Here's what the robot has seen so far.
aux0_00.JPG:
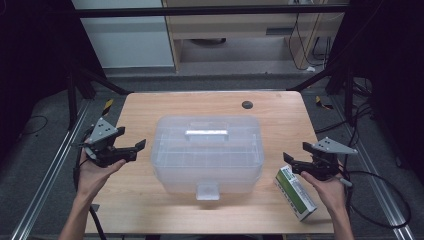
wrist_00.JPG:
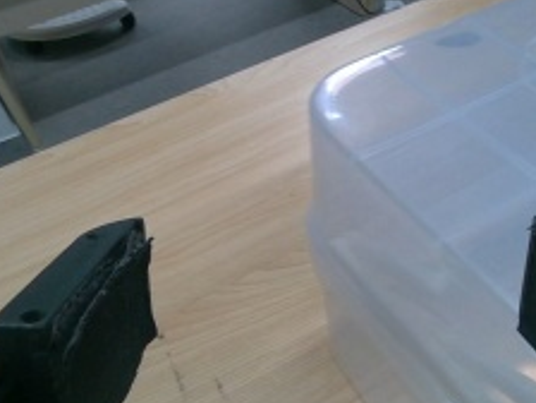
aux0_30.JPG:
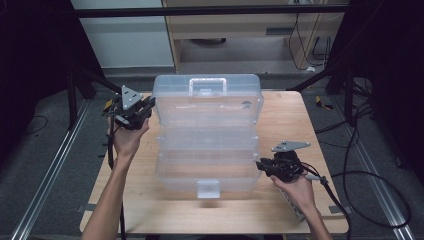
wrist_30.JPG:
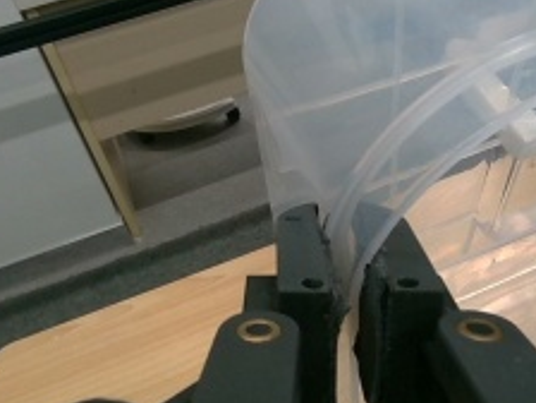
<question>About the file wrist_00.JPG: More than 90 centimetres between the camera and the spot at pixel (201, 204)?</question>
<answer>Nope</answer>
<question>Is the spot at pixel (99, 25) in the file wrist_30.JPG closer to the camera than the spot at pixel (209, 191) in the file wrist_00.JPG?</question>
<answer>Nope</answer>
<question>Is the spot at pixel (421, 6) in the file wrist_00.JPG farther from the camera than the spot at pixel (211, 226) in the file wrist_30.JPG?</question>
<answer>Nope</answer>
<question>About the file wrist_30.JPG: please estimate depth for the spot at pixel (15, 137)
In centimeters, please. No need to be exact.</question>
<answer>127 centimetres</answer>
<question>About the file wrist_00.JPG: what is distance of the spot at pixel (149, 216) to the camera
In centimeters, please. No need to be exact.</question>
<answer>42 centimetres</answer>
